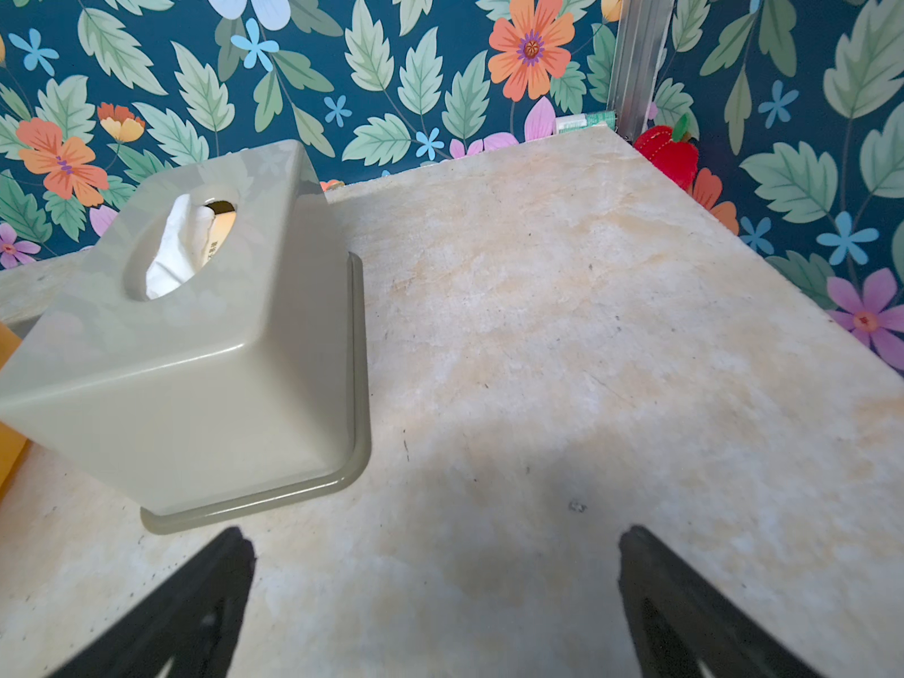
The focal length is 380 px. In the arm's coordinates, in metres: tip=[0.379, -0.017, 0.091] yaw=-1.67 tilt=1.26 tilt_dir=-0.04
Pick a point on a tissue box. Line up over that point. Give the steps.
Tissue box: at (198, 394)
Spot straight below the gripper: (452, 625)
Error right in the picture ≈ -0.086 m
Error up in the picture ≈ 0.057 m
Picture right, in the arm's axes = (cos(yaw), sin(yaw)) = (cos(-1.67), sin(-1.67)) = (-0.099, -0.995)
Picture up, in the arm's axes = (-sin(yaw), cos(yaw)) = (0.995, -0.099)
Move = error right × picture right + error up × picture up = -0.086 × (-0.099, -0.995) + 0.057 × (0.995, -0.099) = (0.065, 0.080) m
Goal = tip + move = (0.379, -0.017) + (0.065, 0.080) = (0.444, 0.063) m
Length of the move = √(0.065² + 0.080²) = 0.103 m
Lined up to begin with (within 0.02 m)? 0.103 ≥ 0.02, so no
